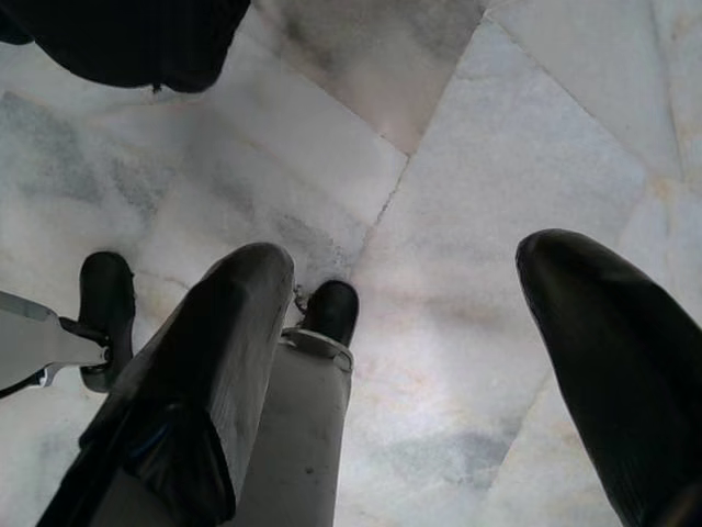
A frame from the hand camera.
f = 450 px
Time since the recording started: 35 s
(1) Give the depth of the marble floor at x=528, y=144 relative to the camera. Answer in mm.
Solution: 598
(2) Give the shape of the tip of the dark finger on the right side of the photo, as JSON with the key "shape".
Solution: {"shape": "rounded"}
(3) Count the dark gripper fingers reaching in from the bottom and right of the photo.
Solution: Two fingers
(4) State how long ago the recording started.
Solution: 35 s
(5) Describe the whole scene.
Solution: The camera looks down at a pale, marble-like floor with grey patches and visible seams between the slabs. Two dark gripper fingers reach in from the bottom of the view, and near the left one are pale leg-like parts ending in black, rounded feet. Part of a dark object shows in the top left corner.
